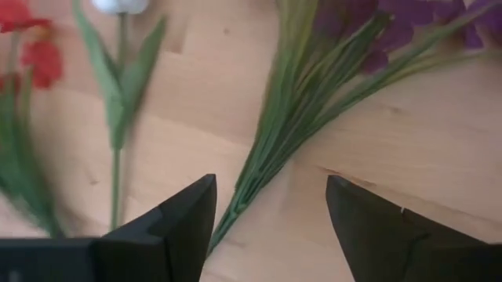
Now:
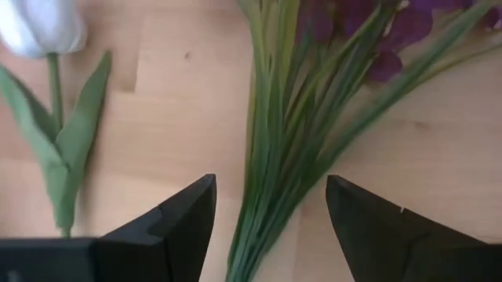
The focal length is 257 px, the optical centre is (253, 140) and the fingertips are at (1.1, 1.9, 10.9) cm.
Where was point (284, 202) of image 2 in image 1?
[282, 150]
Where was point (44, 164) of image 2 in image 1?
[107, 97]
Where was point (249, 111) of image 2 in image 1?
[268, 82]
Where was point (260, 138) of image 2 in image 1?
[272, 102]
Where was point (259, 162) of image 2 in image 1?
[268, 120]
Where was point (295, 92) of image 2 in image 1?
[304, 71]
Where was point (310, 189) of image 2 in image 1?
[304, 146]
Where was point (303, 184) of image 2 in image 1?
[299, 140]
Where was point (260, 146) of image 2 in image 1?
[271, 108]
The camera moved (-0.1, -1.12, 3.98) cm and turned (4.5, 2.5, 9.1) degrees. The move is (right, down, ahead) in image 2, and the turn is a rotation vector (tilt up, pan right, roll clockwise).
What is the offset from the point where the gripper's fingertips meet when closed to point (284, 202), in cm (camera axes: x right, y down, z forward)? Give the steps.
Same point in image 1: (282, 150)
Lens distortion: small
Without the rotation = (282, 150) rotated by (-4.5, -2.5, -9.1) degrees = (274, 166)
Parallax in y = 166 - 202 = -36 px
Pixels from centre = 166 - 140 = 26 px
Depth = (focal length * move down - pixels from centre * move ahead) / parallax = (257 * (-1.12) - 26 * 3.98) / (-36) = (-287.84 - 103.48) / (-36) = -391.32 / (-36) = 10.9 cm
Right of the camera = (x - centre x) * depth / focal length = (284 - 253) * 10.9 / 257 = 1.3 cm
Down from the camera = (y - centre y) * depth / focal length = (202 - 140) * 10.9 / 257 = 2.6 cm
Offset = (right, down, depth) - fingertips = (1.3, 2.6, 10.9) - (1.1, 1.9, 10.9) = (0.2, 0.7, 0.0) cm
Would closing now pinch that exact spot? yes
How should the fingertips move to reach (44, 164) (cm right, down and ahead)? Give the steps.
Same point in image 1: (107, 97)
Lens distortion: small
Without the rotation = (107, 97) rotated by (-4.5, -2.5, -9.1) degrees = (89, 141)
Parallax in x = 89 - 44 = 45 px
Pixels from centre = 89 - 253 = -164 px
Depth = (focal length * move right - pixels from centre * move ahead) / parallax = (257 * (-0.1) - (-164) * 3.98) / 45 = (-25.7 - (-652.72)) / 45 = 627.02 / 45 = 13.9 cm
Right of the camera ~ -11.5 cm
Down from the camera ~ 1.3 cm
Offset = (right, down, depth) - fingertips = (-11.5, 1.3, 13.9) - (1.1, 1.9, 10.9) = (-12.6, -0.6, 3.0) cm
Would closing now pinch that exact spot? no
